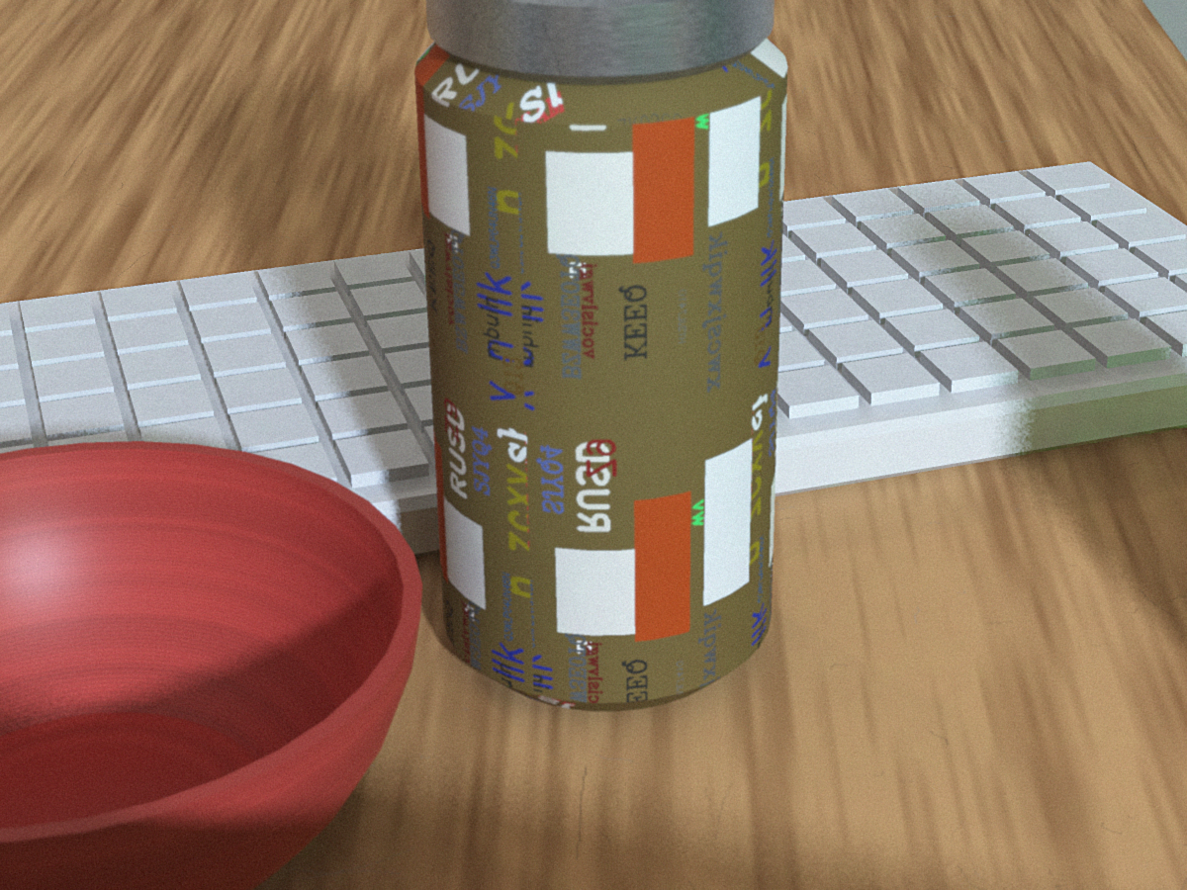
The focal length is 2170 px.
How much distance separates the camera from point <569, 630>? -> 37.8 centimetres
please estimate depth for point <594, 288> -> 34.7 centimetres
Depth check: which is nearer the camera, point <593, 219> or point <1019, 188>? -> Point <593, 219>
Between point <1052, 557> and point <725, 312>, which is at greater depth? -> Point <1052, 557>
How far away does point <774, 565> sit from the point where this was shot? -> 43.7 centimetres
